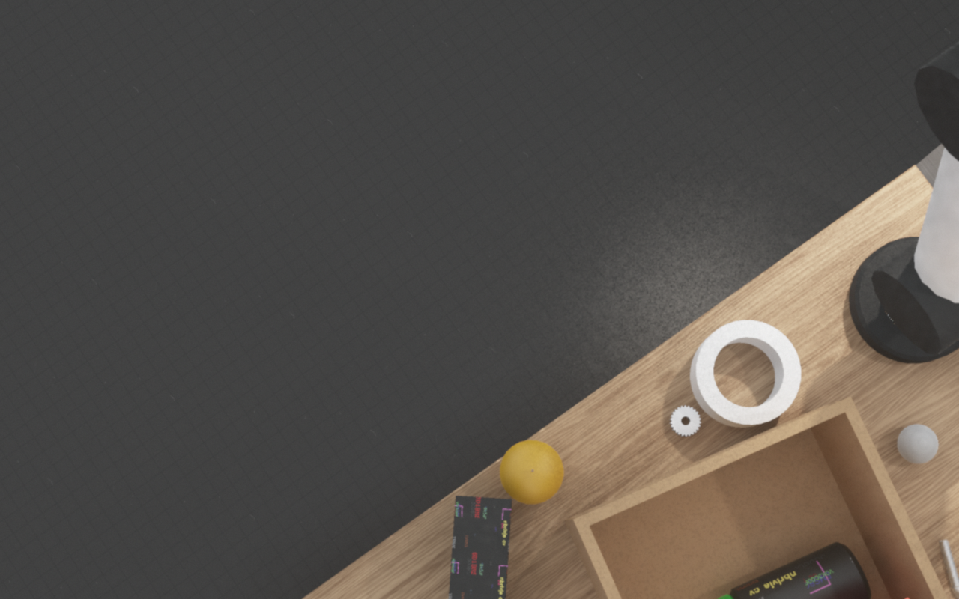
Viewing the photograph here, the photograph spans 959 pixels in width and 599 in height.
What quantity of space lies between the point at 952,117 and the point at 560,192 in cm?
125.4

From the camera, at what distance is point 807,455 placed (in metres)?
1.593

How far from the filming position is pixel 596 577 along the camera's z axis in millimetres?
1459

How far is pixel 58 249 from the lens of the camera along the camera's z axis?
2.340 meters

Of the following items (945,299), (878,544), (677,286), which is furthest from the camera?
(677,286)

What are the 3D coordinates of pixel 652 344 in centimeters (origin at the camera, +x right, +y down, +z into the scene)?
(27.5, 7.2, 231.0)

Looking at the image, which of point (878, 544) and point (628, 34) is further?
point (628, 34)

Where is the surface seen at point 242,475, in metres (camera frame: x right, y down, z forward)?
(-0.372, 0.275, 2.282)

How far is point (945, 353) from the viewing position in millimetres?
1579

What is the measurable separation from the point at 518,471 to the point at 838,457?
0.337m

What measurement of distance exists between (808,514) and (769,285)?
255 millimetres

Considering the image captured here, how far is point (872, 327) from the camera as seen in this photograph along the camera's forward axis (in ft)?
5.192

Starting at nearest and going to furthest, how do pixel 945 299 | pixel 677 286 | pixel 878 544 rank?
1. pixel 945 299
2. pixel 878 544
3. pixel 677 286

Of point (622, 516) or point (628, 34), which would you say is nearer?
point (622, 516)

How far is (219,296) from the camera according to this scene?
232.6cm

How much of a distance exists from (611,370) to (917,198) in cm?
75.7

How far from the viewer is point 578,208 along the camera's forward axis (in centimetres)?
234.5

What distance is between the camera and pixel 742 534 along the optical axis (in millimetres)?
1580

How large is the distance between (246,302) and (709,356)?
0.982 m

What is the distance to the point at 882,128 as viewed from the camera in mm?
2362

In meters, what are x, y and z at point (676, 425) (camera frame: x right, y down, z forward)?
(0.216, 0.138, 1.591)

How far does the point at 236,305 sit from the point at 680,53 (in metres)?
0.830

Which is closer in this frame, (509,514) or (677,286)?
(509,514)
